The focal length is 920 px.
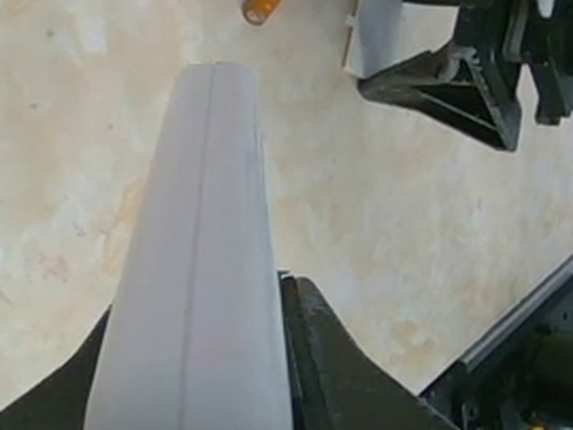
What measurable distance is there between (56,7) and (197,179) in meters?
0.221

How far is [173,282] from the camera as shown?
9.4cm

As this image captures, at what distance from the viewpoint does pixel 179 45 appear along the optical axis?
0.365 meters

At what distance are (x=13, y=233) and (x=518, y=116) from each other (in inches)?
9.02

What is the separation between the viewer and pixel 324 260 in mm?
457

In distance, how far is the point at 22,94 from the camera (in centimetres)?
30.8

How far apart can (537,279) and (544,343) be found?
52mm

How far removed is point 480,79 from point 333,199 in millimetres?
115

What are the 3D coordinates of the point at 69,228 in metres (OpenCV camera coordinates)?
(-0.079, 0.005, 0.331)

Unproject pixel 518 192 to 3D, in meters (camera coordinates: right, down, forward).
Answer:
(0.152, -0.015, 0.621)

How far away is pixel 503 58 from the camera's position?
0.355 m

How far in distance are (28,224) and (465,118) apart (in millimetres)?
214

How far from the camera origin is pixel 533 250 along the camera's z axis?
0.649 metres

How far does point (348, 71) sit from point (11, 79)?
194mm

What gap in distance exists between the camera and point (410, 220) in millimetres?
515

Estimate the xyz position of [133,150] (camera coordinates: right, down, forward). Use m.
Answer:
(-0.060, -0.025, 0.351)

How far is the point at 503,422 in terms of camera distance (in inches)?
23.47

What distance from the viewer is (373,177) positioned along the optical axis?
1.583 ft
